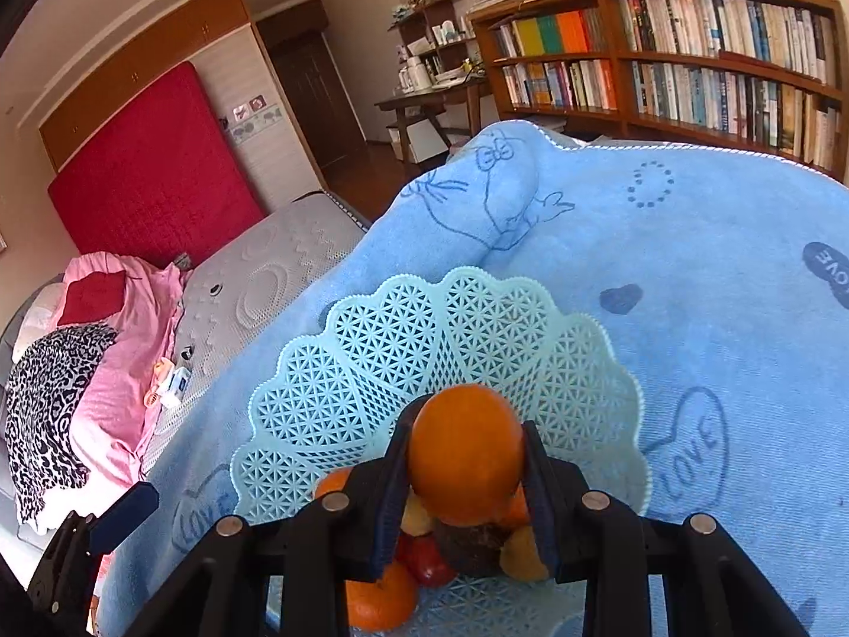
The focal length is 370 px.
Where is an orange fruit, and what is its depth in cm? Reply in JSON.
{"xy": [467, 441], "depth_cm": 9.6}
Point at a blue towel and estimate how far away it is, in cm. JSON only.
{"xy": [769, 305], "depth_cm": 19.4}
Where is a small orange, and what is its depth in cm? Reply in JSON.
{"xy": [516, 516], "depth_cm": 14.4}
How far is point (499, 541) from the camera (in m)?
0.14
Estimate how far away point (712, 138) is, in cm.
81.4
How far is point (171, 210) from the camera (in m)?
2.15
